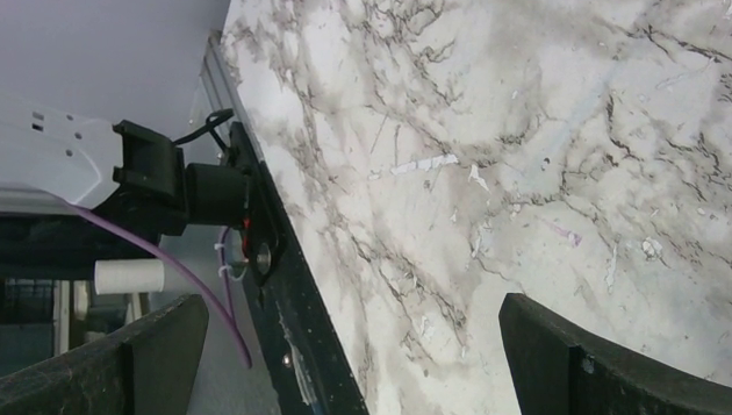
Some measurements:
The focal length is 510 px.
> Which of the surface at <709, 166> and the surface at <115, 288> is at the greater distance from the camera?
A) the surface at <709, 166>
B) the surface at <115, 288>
B)
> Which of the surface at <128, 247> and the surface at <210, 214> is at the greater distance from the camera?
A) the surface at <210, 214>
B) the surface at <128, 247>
B)
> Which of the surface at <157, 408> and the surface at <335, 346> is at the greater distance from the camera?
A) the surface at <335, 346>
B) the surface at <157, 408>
A)
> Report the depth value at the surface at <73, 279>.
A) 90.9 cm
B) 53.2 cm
A)
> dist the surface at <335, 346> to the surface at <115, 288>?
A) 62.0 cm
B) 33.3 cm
A)
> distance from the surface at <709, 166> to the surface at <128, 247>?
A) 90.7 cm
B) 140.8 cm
A)
